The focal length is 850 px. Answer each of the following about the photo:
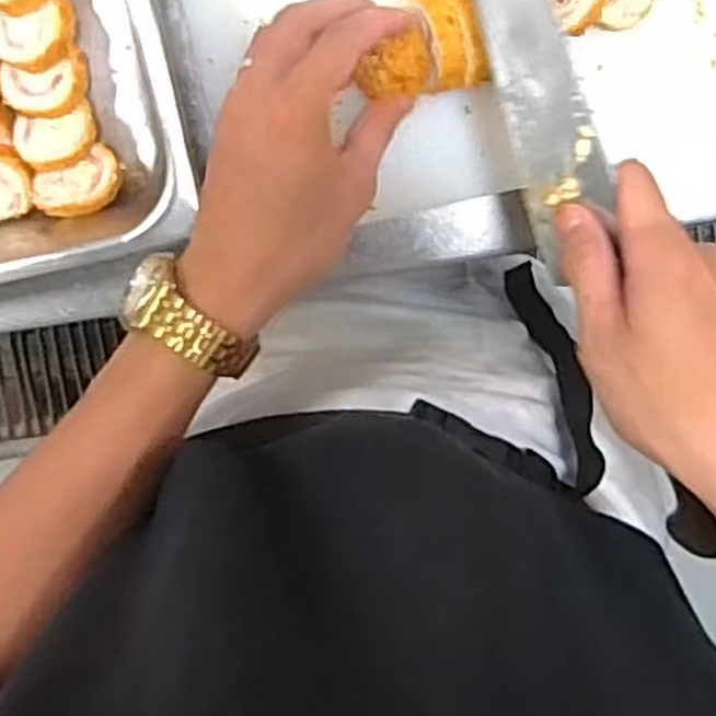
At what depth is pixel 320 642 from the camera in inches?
10.58

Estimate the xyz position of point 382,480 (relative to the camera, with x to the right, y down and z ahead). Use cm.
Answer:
(1.0, 4.1, 32.5)

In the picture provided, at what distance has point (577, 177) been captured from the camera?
14.42 inches

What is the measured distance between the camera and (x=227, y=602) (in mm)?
290

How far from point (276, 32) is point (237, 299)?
0.128 metres

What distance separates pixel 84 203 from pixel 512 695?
0.335 metres

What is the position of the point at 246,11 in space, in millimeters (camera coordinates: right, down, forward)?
(-62, -191, 445)

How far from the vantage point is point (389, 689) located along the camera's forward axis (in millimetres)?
251

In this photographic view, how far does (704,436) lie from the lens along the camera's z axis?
12.64 inches

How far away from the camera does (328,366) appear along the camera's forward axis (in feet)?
1.589

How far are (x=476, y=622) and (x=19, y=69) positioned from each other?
373mm

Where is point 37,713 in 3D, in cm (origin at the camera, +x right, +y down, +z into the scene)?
(-8.4, 9.0, 25.8)

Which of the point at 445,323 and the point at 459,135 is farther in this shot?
the point at 445,323

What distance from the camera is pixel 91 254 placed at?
445mm

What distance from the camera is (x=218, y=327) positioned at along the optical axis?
374mm

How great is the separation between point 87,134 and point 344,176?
172 millimetres

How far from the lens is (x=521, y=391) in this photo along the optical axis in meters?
0.470

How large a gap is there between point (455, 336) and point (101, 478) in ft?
0.757

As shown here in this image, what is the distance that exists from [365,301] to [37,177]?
216mm
